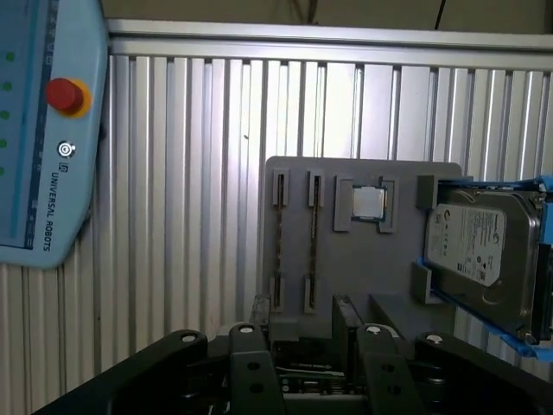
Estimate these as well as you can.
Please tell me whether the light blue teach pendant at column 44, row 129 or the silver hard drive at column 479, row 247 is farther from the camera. light blue teach pendant
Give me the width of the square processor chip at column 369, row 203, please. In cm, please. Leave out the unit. 3.2
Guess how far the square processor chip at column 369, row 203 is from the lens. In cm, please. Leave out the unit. 35.1
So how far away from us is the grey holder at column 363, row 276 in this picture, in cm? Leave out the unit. 36.7
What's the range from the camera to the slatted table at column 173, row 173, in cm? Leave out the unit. 36.6
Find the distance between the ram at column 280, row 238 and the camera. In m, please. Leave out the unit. 0.361
